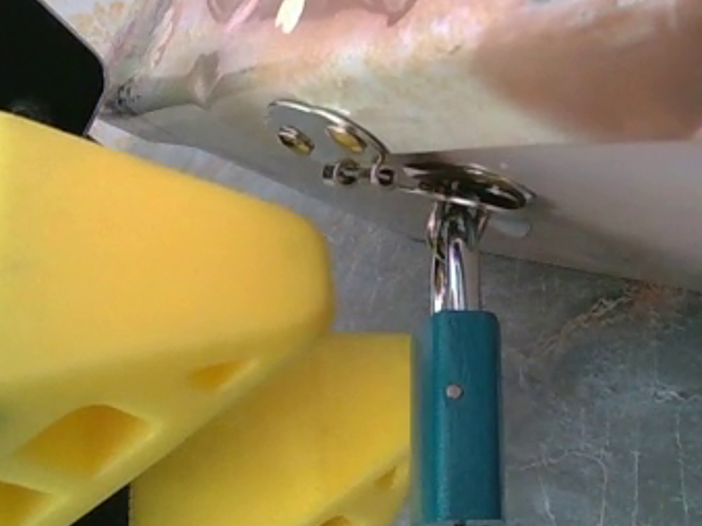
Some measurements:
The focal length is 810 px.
1. how far away is the hasp at column 419, row 183 from the camera in this shot
Answer in cm. Tell me briefly.
10.0 cm or so.
2. Give me the depth of the spot at column 448, row 251. Answer in cm. Tell me briefly.
It's roughly 10.0 cm from the lens.
3. Which is nearer to the camera, would you say: the spot at column 85, row 278 or the spot at column 580, row 375? Tell me briefly.
That would be the spot at column 85, row 278.
